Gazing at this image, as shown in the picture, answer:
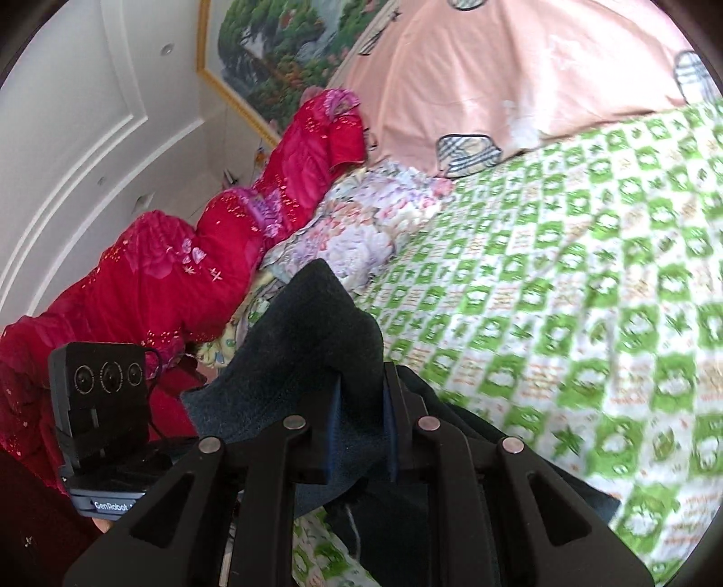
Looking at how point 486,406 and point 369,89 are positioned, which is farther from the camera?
point 369,89

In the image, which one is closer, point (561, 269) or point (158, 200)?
point (561, 269)

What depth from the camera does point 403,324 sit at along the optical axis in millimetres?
406

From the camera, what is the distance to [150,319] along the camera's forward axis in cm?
42.9

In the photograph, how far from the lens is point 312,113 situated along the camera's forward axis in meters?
0.589

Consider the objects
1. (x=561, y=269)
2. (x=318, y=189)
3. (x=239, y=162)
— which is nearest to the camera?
(x=561, y=269)

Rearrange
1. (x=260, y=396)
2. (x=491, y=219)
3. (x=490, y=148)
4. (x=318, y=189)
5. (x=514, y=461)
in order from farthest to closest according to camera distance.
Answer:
(x=318, y=189)
(x=490, y=148)
(x=491, y=219)
(x=260, y=396)
(x=514, y=461)

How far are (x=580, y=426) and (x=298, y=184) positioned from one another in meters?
0.714

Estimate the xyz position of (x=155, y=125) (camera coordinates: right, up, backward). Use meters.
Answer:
(-1.512, 1.295, -1.343)

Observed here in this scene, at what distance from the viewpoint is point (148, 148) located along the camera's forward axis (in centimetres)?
148.3

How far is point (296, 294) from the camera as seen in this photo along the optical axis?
0.116m

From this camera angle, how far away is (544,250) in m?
0.279

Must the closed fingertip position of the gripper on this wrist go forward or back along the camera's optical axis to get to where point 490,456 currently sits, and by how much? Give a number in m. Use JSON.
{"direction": "back", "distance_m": 0.061}

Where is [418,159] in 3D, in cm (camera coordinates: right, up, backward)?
(14.7, 34.6, -61.5)

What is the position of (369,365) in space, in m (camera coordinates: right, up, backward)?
(0.005, -0.027, -0.112)

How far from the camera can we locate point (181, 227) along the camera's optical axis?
0.557m

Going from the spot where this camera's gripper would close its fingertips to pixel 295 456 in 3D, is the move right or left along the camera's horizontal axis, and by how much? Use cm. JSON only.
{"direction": "left", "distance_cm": 2.0}

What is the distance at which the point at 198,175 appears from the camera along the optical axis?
2328 mm

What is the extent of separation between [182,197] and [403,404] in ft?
10.315

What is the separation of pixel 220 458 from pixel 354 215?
60.8 centimetres

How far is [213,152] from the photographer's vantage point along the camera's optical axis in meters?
2.087

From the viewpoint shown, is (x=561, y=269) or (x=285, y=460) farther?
(x=561, y=269)

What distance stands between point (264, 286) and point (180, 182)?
2.381 meters

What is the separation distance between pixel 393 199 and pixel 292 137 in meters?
0.324

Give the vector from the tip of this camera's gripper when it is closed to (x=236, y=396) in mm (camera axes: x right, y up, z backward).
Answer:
(-65, -15, -2)

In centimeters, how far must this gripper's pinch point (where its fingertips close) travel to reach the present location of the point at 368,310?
38.5

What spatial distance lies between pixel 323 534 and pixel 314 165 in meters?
0.731
